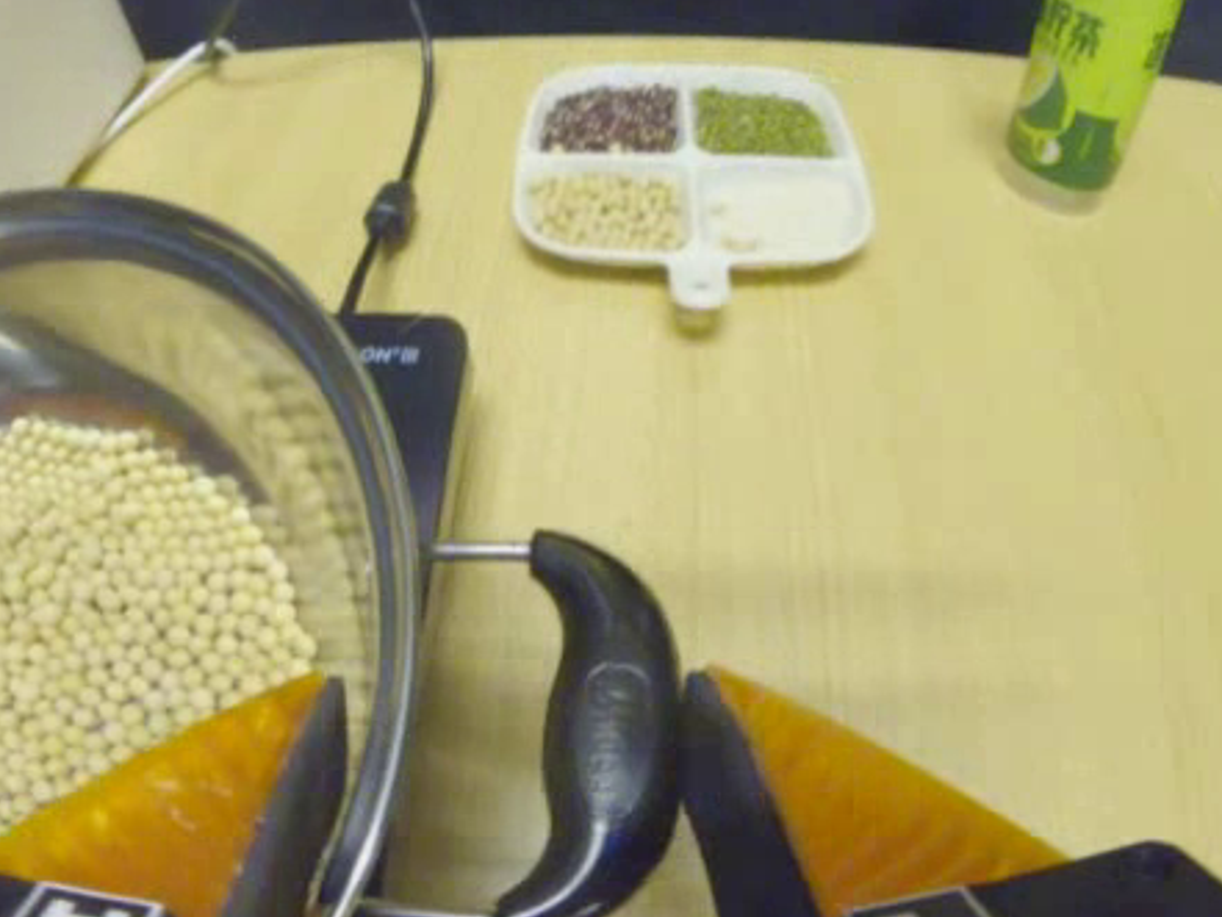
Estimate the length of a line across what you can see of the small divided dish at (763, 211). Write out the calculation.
True span ≈ 16.3 cm
Edges: (514, 188), (868, 188)
Apparent span = 868 - 514 = 354 px
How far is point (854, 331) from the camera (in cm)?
33.9
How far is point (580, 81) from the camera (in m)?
0.45
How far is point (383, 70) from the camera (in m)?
0.51
